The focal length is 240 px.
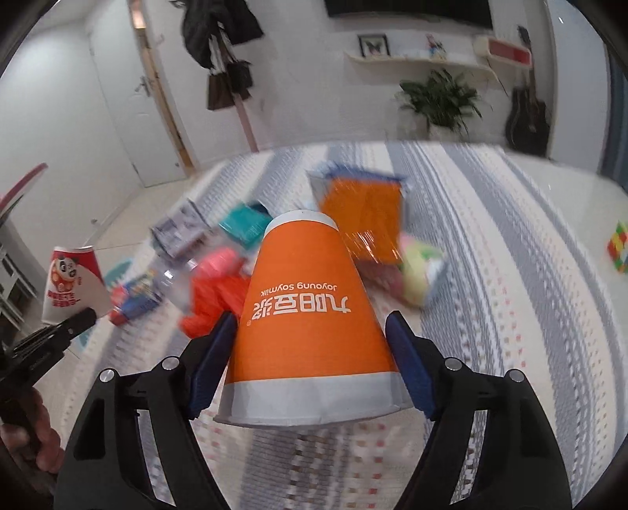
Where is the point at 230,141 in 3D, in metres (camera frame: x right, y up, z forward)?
(-0.644, 0.881, 1.649)

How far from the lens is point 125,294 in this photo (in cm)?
25.5

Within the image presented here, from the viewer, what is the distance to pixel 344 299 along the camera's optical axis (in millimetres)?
101

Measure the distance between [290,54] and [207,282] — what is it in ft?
5.326

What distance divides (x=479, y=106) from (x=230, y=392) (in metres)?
1.927

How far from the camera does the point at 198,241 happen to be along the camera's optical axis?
9.39 inches

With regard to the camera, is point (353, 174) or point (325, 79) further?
point (325, 79)

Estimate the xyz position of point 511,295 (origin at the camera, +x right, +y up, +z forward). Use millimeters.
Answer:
(190, -40, 173)

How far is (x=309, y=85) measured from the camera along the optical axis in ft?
4.294

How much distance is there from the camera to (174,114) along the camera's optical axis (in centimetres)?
148.5

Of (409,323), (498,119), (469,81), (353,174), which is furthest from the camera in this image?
(498,119)

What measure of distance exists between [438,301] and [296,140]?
1.677 m

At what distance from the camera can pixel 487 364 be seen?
0.459 feet

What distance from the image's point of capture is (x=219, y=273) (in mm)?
201

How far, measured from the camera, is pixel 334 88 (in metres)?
1.303

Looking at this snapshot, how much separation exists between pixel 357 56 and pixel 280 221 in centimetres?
155.9

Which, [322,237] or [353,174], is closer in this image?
[322,237]

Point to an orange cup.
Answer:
(309,321)
